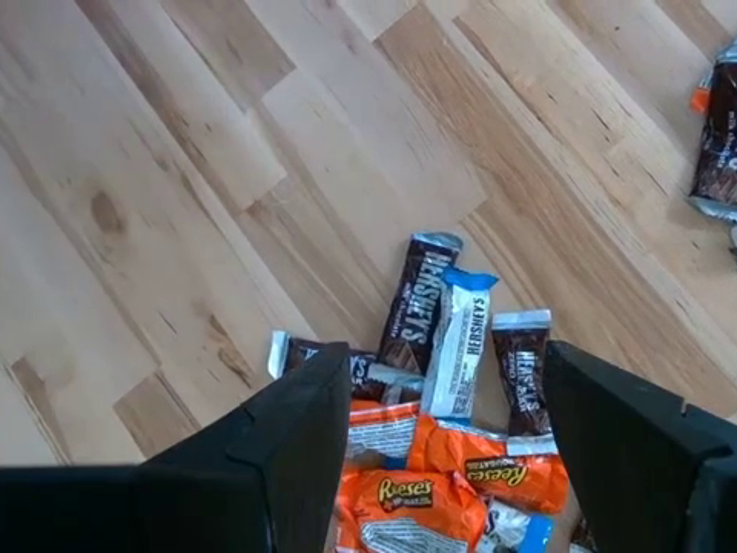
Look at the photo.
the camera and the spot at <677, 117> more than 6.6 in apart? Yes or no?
Yes
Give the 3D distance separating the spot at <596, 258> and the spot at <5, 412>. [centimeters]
38.0 cm
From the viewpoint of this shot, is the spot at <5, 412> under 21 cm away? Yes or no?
No
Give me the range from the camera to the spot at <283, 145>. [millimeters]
309 mm
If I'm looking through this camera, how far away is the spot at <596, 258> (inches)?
10.4 in
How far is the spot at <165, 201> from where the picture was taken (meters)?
0.324 m
